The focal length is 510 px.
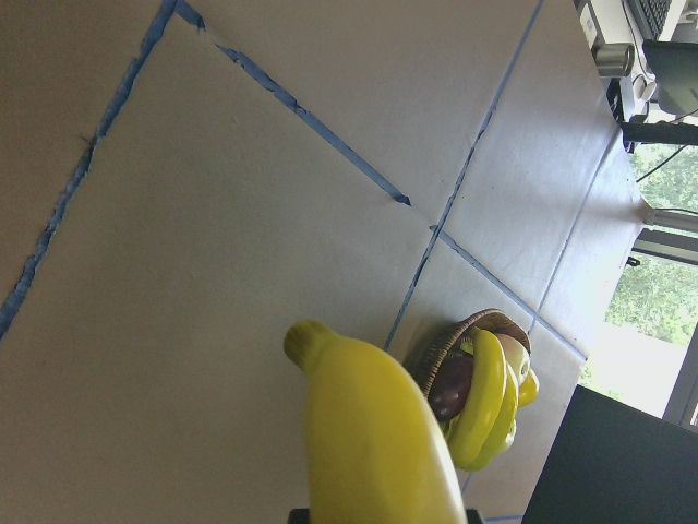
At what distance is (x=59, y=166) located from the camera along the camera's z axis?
315mm

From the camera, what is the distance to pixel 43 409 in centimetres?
34.6

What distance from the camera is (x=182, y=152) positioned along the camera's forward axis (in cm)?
37.0

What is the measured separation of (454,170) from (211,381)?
0.375 metres

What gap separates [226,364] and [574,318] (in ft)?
2.823

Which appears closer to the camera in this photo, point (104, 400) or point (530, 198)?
point (104, 400)

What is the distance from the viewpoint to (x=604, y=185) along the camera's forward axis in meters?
1.008

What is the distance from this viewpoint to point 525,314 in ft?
2.921

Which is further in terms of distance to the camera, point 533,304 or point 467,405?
point 533,304

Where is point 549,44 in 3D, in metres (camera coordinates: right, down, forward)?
(0.279, -0.308, 0.707)

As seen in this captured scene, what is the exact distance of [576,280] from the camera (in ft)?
3.379

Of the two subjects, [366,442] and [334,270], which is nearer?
[366,442]

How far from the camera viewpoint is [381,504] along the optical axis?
13.1 centimetres

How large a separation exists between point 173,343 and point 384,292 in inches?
10.05

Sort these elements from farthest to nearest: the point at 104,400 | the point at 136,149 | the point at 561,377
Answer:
1. the point at 561,377
2. the point at 104,400
3. the point at 136,149

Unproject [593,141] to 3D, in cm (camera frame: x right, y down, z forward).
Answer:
(44.0, -22.2, 91.2)

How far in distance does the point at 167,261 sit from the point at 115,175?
0.075m

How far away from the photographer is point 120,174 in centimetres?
34.2

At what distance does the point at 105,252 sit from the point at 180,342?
98mm

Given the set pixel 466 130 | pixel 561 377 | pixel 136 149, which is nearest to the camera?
pixel 136 149

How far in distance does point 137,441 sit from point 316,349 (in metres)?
0.282

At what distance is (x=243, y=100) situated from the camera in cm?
39.4

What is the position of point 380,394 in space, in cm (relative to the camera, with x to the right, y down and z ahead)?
(0.9, 4.0, 15.7)
